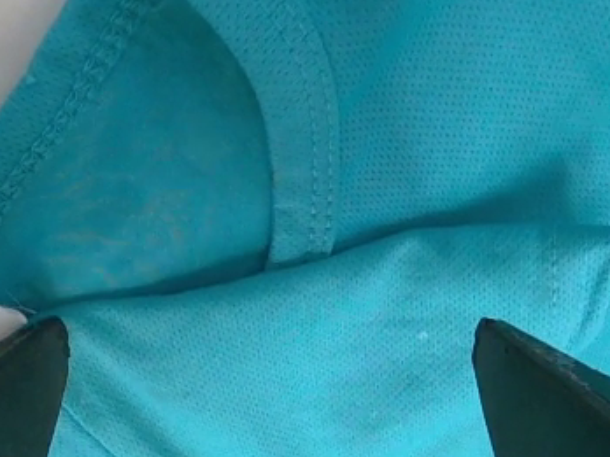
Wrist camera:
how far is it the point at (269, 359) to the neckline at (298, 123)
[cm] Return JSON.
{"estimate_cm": 6.2}

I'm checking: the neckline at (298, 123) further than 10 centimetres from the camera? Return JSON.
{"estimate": true}

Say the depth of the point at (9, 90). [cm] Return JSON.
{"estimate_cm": 12.1}

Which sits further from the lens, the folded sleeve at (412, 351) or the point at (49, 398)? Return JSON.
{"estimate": "folded sleeve at (412, 351)"}

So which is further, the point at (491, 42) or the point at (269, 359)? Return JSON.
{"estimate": "point at (269, 359)"}

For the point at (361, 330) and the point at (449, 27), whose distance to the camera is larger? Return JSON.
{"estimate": "point at (361, 330)"}

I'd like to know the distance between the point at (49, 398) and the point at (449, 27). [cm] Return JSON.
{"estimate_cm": 10.8}

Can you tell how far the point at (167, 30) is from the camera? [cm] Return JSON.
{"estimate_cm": 12.5}

